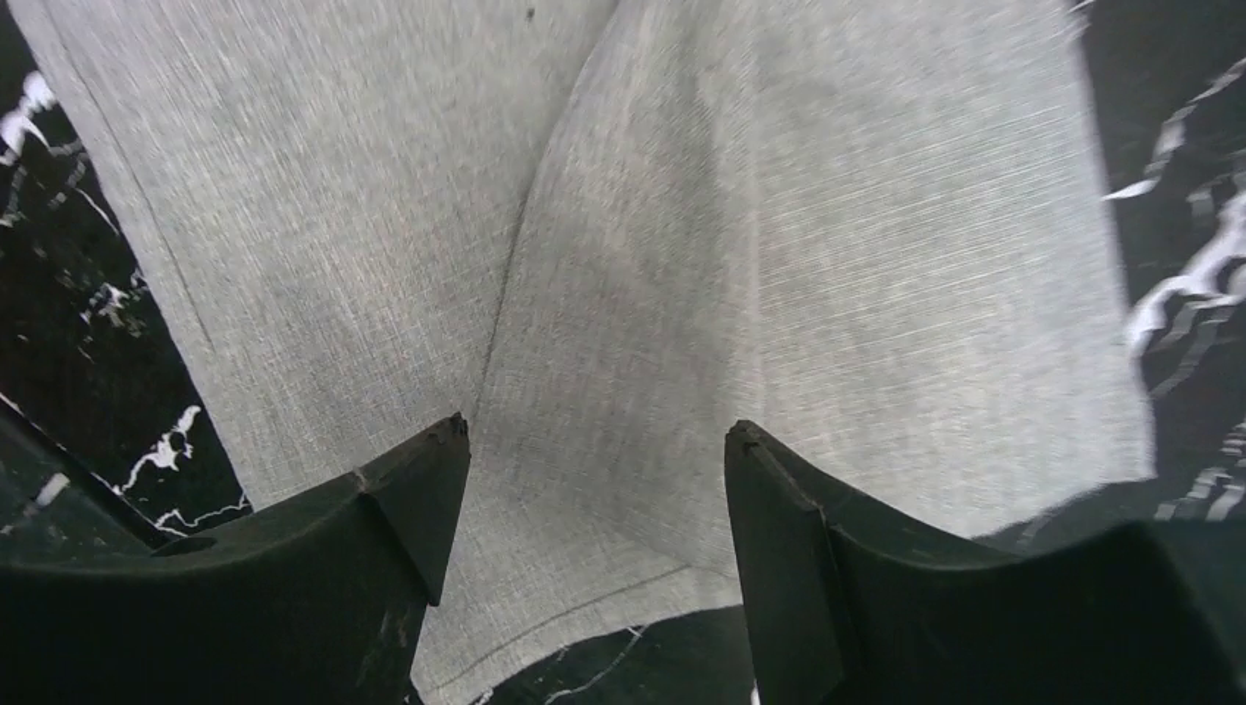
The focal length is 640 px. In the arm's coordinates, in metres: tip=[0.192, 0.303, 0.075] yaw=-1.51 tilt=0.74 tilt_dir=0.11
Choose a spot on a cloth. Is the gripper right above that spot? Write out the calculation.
Cloth: at (620, 223)
Spot straight below the gripper: (604, 394)
Error right in the image ≈ 0.006 m
Error up in the image ≈ 0.052 m
Image right, in the arm's axes = (cos(yaw), sin(yaw)) = (cos(-1.51), sin(-1.51)) = (0.061, -0.998)
Image up, in the arm's axes = (-sin(yaw), cos(yaw)) = (0.998, 0.061)
Move = error right * image right + error up * image up = 0.006 * (0.061, -0.998) + 0.052 * (0.998, 0.061) = (0.052, -0.003) m
Target = tip + move = (0.192, 0.303) + (0.052, -0.003) = (0.244, 0.300) m
Length of the move = sqrt(0.052^2 + (-0.003)^2) = 0.052 m
Lined up (within 0.02 m)? 0.052 >= 0.02, so no
